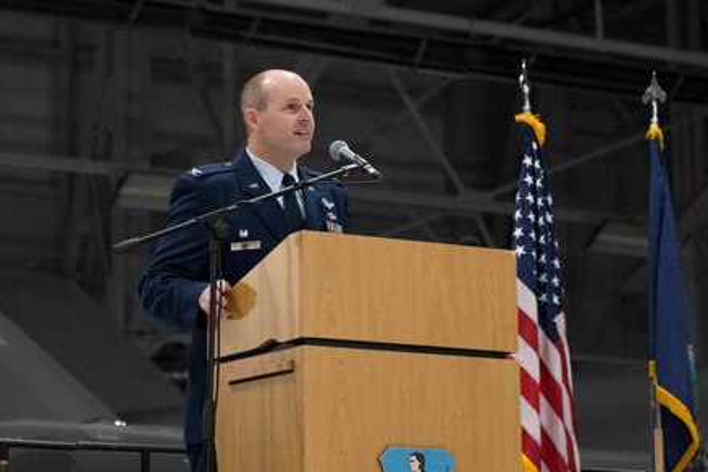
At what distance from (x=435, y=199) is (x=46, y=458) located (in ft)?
30.1

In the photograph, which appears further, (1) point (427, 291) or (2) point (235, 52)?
(2) point (235, 52)

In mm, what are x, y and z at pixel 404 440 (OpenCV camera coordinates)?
(109, 440, 3614)

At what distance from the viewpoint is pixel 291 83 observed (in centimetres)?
413

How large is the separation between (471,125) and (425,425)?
18.7 metres

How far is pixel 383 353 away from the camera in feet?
11.9

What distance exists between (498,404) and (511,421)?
0.18ft

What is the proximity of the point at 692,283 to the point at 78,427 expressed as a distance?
10221mm

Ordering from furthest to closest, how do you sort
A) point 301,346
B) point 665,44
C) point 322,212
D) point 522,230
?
point 665,44, point 522,230, point 322,212, point 301,346

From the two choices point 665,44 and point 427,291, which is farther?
point 665,44

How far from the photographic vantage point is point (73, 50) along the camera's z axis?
19.8m

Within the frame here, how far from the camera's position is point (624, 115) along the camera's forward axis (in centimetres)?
2253

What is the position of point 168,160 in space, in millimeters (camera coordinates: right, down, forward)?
(-2099, -852, 18838)

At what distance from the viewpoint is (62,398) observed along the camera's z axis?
1097 cm

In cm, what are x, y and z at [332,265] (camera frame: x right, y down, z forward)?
(-5, 6, 361)

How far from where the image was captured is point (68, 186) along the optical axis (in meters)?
20.1

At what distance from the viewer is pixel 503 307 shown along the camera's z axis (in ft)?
12.5

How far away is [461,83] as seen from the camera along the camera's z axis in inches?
869

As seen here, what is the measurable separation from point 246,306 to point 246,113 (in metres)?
0.59

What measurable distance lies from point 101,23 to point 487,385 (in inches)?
446

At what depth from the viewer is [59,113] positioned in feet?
64.5

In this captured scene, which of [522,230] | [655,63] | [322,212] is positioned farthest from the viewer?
[655,63]

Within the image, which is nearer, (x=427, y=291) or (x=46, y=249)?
(x=427, y=291)
